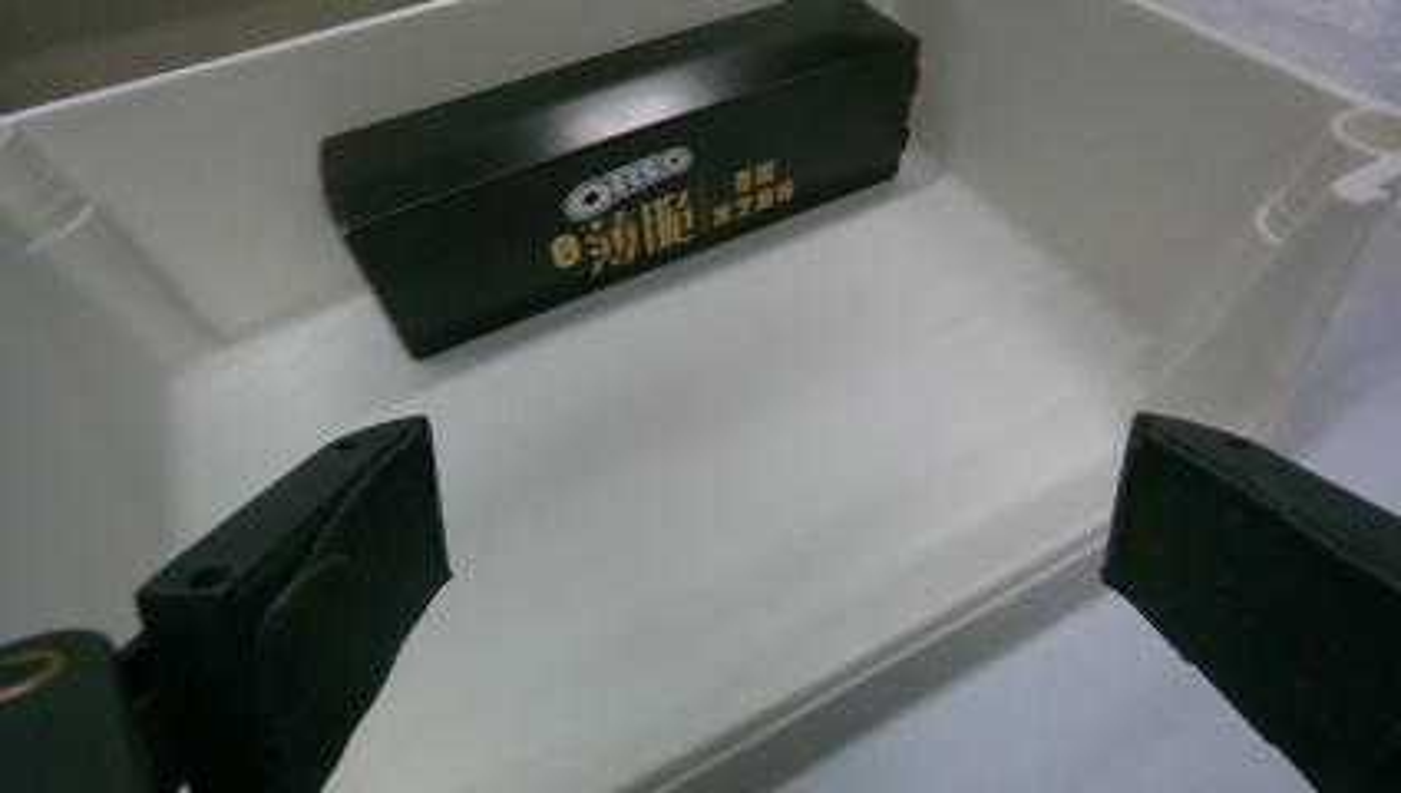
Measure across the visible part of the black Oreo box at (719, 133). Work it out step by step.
True size ≈ 18.7 cm
Edge pixels: (354, 255), (918, 67)
Size in the image = √((918 − 354)² + (255 − 67)²) = 595 px
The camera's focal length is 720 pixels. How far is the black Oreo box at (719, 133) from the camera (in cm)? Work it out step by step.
Distance from the camera = focal length × true size / size in the image = 720 × 18.7 / 595 = 22.6 cm
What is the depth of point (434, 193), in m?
0.196
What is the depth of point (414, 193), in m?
0.197
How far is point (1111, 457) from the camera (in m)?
0.191
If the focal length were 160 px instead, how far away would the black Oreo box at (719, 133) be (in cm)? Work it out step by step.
Distance from the camera = focal length × true size / size in the image = 160 × 18.7 / 595 = 5.0 cm
